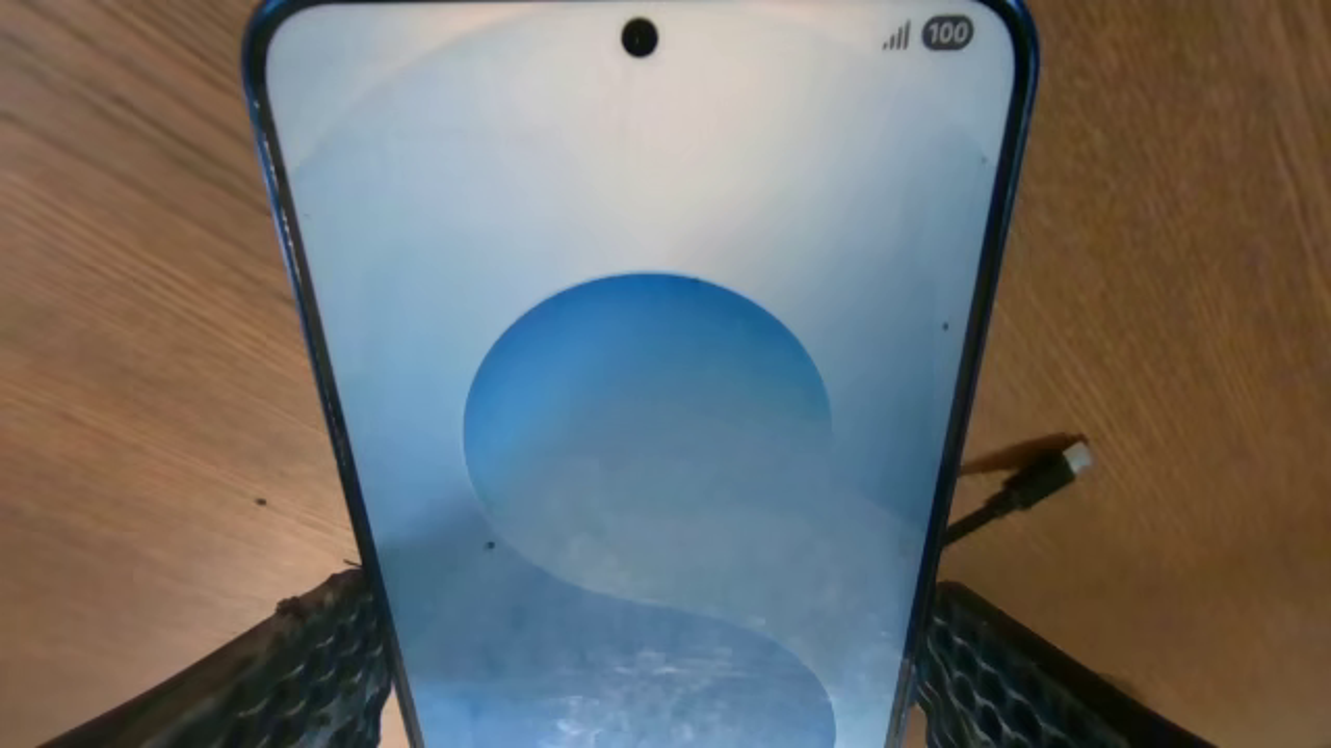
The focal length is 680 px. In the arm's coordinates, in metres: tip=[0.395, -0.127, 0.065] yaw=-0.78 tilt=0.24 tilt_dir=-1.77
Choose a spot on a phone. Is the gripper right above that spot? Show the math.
Phone: at (645, 208)
Spot straight below the gripper: (659, 614)
Gap right in the image ~ 0.000 m
Gap up in the image ~ 0.056 m
Image right, in the arm's axes = (cos(yaw), sin(yaw)) = (cos(-0.78), sin(-0.78)) = (0.711, -0.703)
Image up, in the arm's axes = (-sin(yaw), cos(yaw)) = (0.703, 0.711)
Move = gap right * image right + gap up * image up = 0.000 * (0.711, -0.703) + 0.056 * (0.703, 0.711) = (0.039, 0.040) m
Target = tip + move = (0.395, -0.127) + (0.039, 0.040) = (0.434, -0.087) m
Distance to move = sqrt(0.039**2 + 0.040**2) = 0.056 m
Lined up (within 0.02 m)? 0.056 >= 0.02, so no
